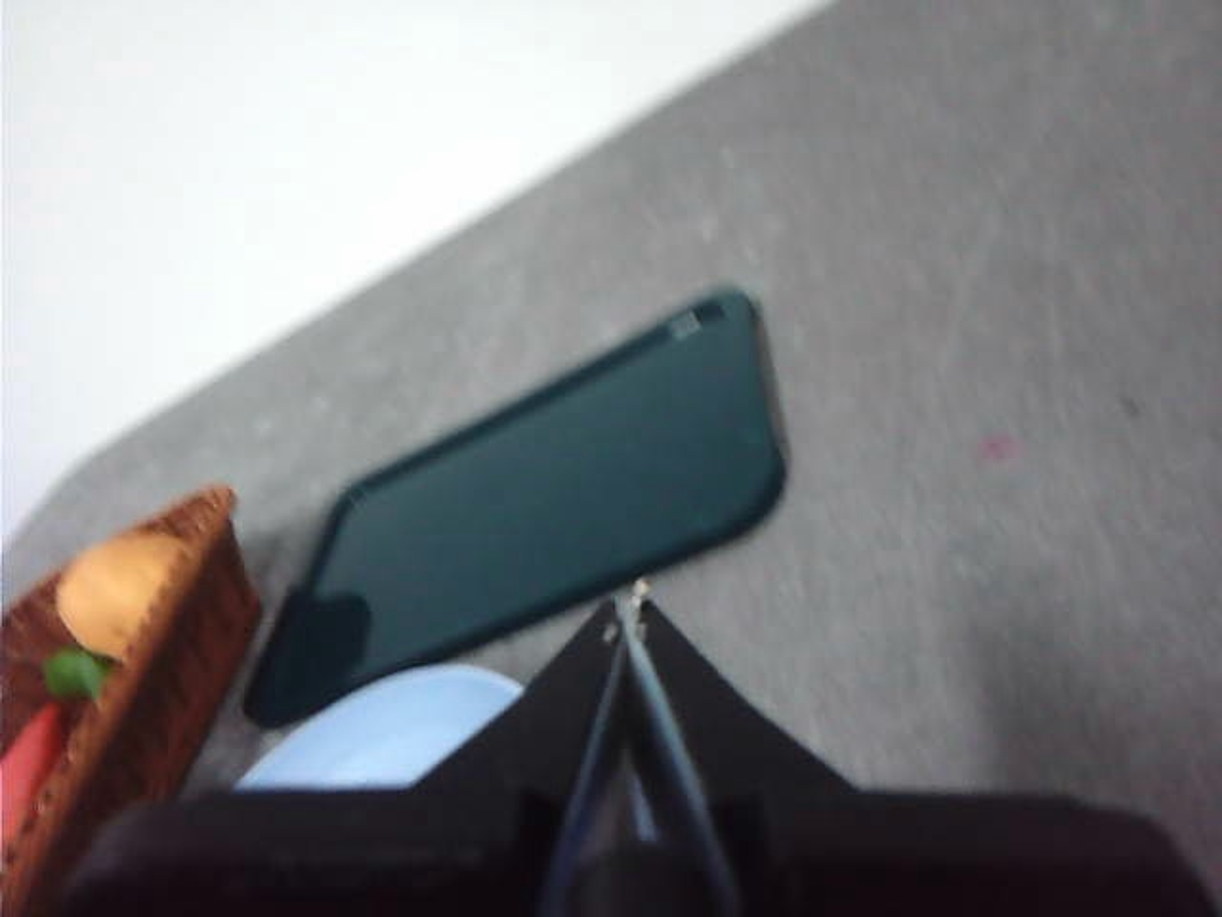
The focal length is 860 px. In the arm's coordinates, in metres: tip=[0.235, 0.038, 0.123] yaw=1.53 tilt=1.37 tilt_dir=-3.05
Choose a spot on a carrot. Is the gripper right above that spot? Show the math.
Carrot: at (23, 767)
Spot straight below the gripper: below the image
Offset right in the image ≈ -0.352 m
Offset up in the image ≈ 0.148 m
Image right, in the arm's axes = (cos(yaw), sin(yaw)) = (cos(1.53), sin(1.53)) = (0.041, 0.999)
Image up, in the arm's axes = (-sin(yaw), cos(yaw)) = (-0.999, 0.041)
Move = offset right × image right + offset up × image up = -0.352 × (0.041, 0.999) + 0.148 × (-0.999, 0.041) = (-0.162, -0.346) m
Target = tip + move = (0.235, 0.038) + (-0.162, -0.346) = (0.073, -0.308) m
Length of the move = √((-0.162)² + (-0.346)²) = 0.382 m
Lined up (within 0.02 m)? 0.382 ≥ 0.02, so no
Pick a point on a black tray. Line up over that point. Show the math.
Black tray: at (552, 490)
Spot straight below the gripper: below the image
Offset right in the image ≈ -0.093 m
Offset up in the image ≈ 0.207 m
Image right, in the arm's axes = (cos(yaw), sin(yaw)) = (cos(1.53), sin(1.53)) = (0.041, 0.999)
Image up, in the arm's axes = (-sin(yaw), cos(yaw)) = (-0.999, 0.041)
Move = offset right × image right + offset up × image up = -0.093 × (0.041, 0.999) + 0.207 × (-0.999, 0.041) = (-0.211, -0.084) m
Target = tip + move = (0.235, 0.038) + (-0.211, -0.084) = (0.024, -0.046) m
Length of the move = √((-0.211)² + (-0.084)²) = 0.227 m
Lined up before moving (within 0.02 m)? 0.227 ≥ 0.02, so no
